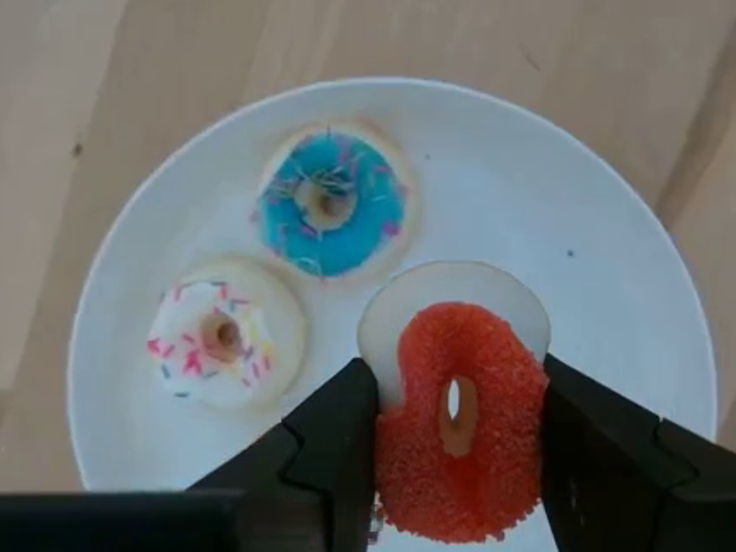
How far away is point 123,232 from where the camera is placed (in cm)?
17.7

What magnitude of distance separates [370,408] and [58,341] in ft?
0.54

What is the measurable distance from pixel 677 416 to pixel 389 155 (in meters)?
0.12

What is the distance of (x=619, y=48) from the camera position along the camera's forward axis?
16.6cm

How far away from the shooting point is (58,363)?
20.8 cm

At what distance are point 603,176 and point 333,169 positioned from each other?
0.08 metres

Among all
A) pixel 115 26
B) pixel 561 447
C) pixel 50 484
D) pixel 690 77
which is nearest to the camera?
pixel 561 447

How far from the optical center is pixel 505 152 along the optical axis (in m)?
0.17

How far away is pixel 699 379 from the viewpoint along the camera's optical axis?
16.0 centimetres

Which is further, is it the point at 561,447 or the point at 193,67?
the point at 193,67

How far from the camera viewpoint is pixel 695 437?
2.69 inches

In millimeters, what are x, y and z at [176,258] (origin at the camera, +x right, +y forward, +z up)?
(-62, 183, 6)

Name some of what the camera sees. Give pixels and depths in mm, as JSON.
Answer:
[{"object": "white plate", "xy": [629, 251], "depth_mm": 161}, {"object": "tiny blue donut", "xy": [334, 203], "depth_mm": 162}, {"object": "tiny red donut", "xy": [460, 423], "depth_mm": 91}]

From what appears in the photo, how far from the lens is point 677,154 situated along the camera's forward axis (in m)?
0.17

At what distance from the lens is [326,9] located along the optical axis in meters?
0.18

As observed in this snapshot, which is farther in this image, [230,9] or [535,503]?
[230,9]

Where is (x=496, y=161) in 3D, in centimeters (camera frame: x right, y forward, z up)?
(4.0, 17.0, 3.6)

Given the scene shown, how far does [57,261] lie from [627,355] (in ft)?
0.65
